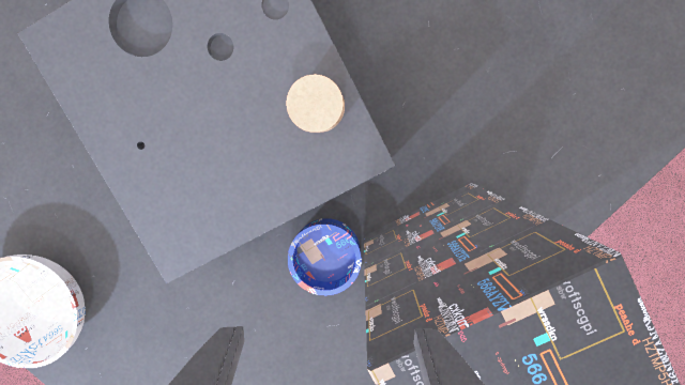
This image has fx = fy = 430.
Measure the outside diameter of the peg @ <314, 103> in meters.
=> 0.032
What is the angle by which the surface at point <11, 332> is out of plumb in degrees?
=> 43
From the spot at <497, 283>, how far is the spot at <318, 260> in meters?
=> 0.193
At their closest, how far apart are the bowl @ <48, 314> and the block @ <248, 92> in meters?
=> 0.086
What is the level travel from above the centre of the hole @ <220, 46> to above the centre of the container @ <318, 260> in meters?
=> 0.159
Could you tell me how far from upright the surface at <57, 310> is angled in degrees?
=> 90
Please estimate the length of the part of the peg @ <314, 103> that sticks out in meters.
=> 0.029
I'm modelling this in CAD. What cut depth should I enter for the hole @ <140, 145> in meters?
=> 0.007
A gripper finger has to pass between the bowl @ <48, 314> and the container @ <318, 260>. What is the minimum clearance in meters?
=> 0.165
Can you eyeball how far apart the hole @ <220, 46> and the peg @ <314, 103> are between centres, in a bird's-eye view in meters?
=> 0.072
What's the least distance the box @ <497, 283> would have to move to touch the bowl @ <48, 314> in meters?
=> 0.223
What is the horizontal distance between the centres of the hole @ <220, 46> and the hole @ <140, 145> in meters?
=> 0.082
